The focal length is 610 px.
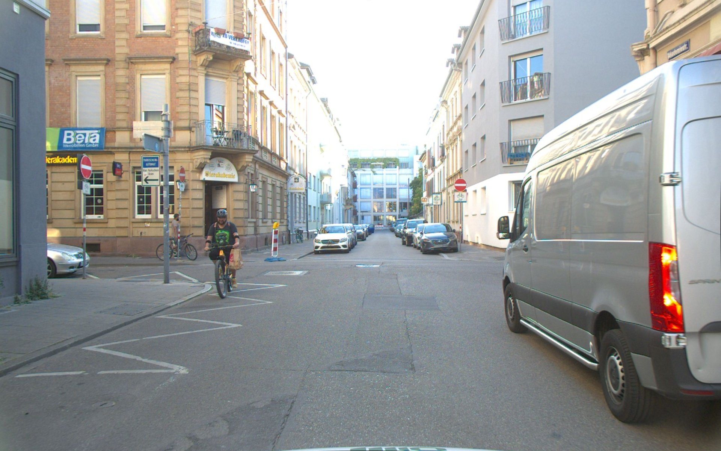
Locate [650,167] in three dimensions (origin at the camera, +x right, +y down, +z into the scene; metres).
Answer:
(2.05, -0.38, 4.38)

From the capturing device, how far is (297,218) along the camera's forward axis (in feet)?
152

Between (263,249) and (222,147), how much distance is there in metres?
7.52

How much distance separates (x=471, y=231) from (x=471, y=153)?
4464mm

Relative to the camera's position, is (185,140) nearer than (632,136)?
No

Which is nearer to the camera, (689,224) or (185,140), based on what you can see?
(689,224)

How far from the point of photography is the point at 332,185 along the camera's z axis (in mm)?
74831

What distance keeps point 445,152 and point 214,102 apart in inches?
1105

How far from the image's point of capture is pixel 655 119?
14.2 ft

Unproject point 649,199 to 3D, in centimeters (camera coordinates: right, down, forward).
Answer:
(204, -16, 437)

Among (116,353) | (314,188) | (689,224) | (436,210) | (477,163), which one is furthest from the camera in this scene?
(436,210)

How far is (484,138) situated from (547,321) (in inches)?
1000

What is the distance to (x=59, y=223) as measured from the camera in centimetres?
2602

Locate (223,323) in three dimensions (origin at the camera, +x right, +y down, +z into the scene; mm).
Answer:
(-2112, 1438, 8973)

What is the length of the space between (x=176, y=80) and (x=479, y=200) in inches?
663

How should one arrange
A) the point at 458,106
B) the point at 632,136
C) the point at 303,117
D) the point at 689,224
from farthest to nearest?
1. the point at 303,117
2. the point at 458,106
3. the point at 632,136
4. the point at 689,224

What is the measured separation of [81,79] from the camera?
2637 centimetres

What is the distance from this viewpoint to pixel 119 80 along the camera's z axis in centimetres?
2604

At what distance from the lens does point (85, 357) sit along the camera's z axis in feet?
23.1

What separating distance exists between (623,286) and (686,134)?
118 centimetres

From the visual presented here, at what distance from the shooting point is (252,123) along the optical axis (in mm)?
30036

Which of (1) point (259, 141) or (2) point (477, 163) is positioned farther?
(2) point (477, 163)

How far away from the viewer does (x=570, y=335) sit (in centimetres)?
637
